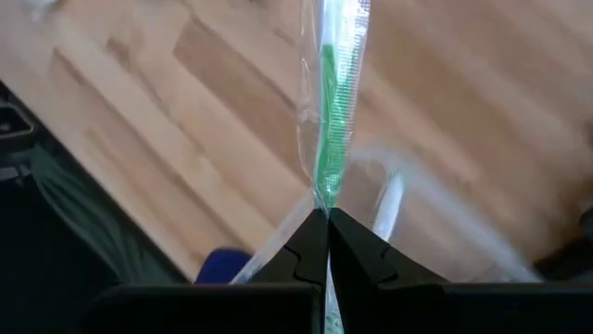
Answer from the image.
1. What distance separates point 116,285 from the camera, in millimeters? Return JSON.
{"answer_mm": 559}
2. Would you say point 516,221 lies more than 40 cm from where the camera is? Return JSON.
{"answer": false}
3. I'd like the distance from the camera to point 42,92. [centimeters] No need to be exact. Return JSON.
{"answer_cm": 33}
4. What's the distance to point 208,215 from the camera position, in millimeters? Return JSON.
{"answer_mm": 290}
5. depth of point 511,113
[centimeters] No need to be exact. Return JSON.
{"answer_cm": 18}
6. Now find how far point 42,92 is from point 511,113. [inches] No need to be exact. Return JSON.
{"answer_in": 17}
